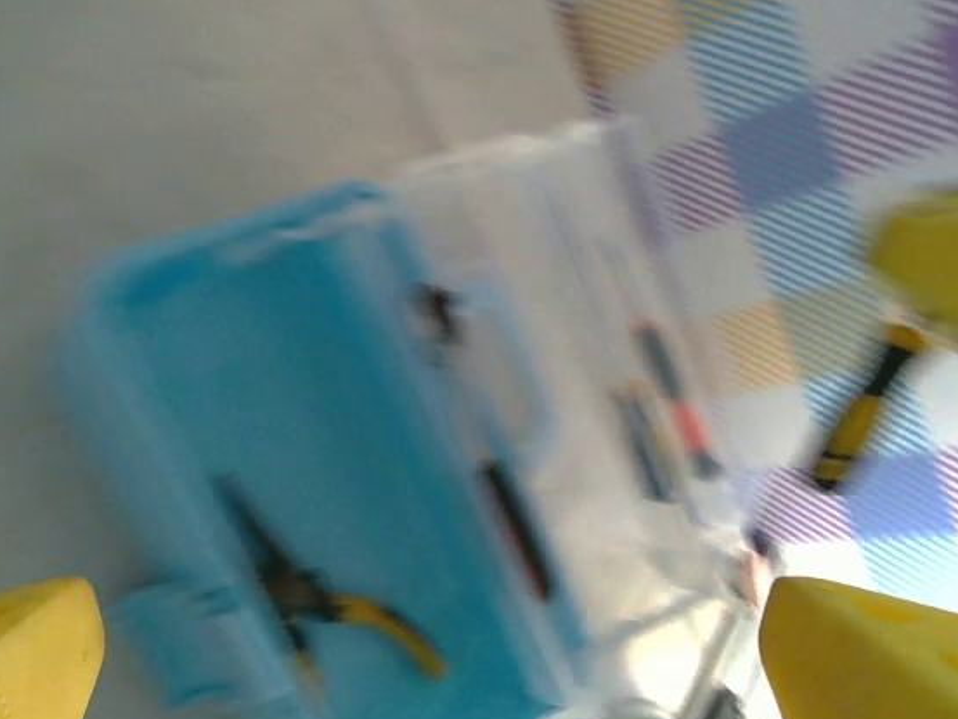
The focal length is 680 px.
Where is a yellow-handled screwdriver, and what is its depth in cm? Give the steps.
Pixel: (847, 435)
Opposite edges: (821, 490), (912, 328)
Size in the image = sqrt((912 - 821)^2 + (490 - 328)^2) = 186 px
Real size: about 6.0 cm
Depth = focal length * real size / size in the image = 680 * 6.0 / 186 = 21.9 cm
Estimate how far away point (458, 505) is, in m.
0.286
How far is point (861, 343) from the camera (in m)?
0.629
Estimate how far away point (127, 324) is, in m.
0.279
